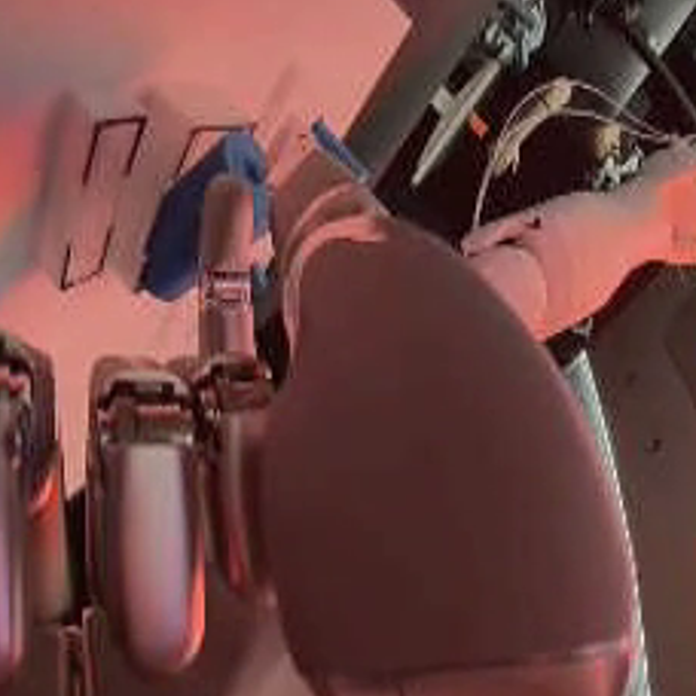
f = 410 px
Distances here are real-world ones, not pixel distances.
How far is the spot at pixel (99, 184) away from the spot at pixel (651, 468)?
approximately 109.7 in
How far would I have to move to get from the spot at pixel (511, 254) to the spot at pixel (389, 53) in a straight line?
approximately 8.0 in
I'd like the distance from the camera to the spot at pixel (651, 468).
approximately 81.6 in
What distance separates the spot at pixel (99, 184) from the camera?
approximately 3.9 in
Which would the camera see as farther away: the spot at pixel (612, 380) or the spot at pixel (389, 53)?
the spot at pixel (612, 380)
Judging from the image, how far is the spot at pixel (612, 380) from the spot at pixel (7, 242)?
approximately 130.8 in
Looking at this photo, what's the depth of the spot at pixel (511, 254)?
approximately 15.8 in
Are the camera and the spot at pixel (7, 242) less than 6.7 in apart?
yes
